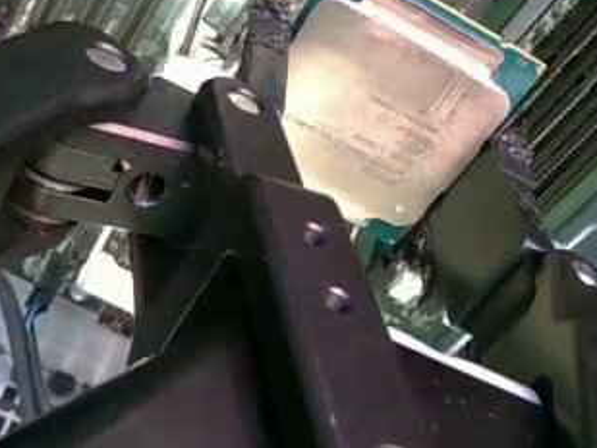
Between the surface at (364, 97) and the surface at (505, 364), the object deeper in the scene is the surface at (364, 97).
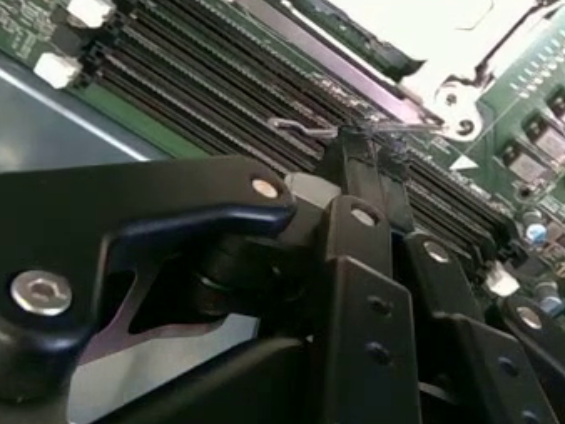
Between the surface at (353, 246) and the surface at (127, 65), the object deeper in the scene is the surface at (127, 65).
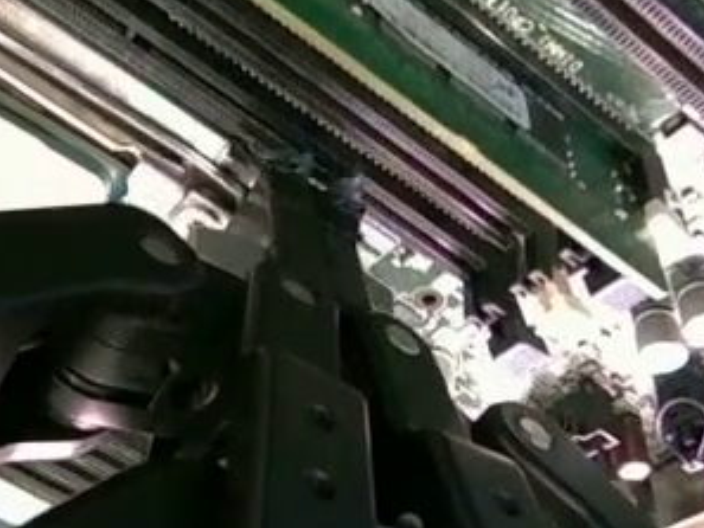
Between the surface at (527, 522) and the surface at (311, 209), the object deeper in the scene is the surface at (311, 209).
